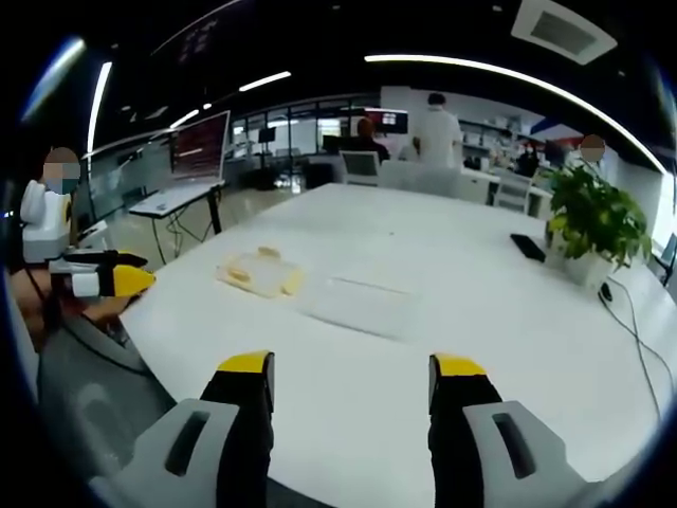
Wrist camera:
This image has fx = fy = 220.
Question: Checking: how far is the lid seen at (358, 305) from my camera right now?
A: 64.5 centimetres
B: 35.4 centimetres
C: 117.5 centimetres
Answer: B

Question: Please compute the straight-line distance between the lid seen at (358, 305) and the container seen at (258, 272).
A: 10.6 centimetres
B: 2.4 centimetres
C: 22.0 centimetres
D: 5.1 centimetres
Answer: C

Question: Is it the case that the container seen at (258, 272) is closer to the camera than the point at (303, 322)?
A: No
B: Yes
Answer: A

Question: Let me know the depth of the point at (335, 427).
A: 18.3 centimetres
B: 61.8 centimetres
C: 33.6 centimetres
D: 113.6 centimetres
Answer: A

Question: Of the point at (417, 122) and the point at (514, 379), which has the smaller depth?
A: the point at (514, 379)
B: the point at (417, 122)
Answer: A

